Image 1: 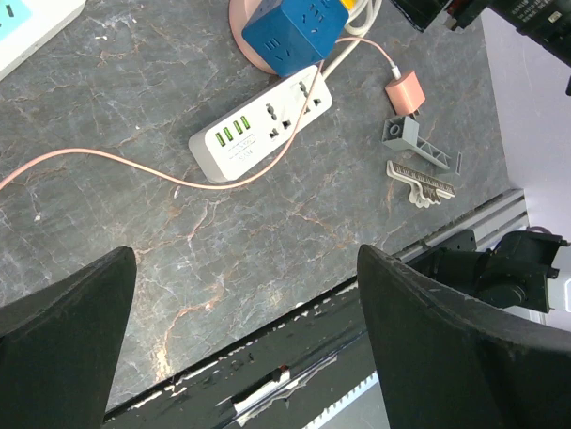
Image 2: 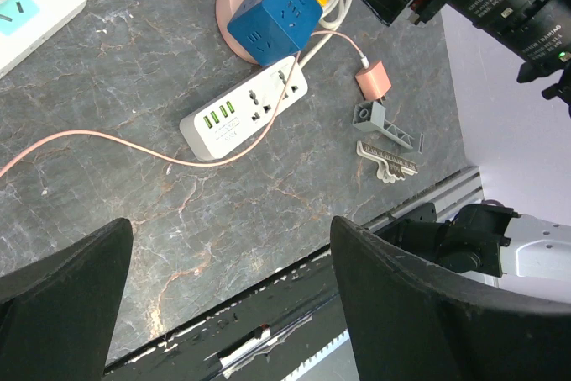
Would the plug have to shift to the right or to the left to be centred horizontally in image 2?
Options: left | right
left
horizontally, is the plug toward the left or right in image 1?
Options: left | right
right
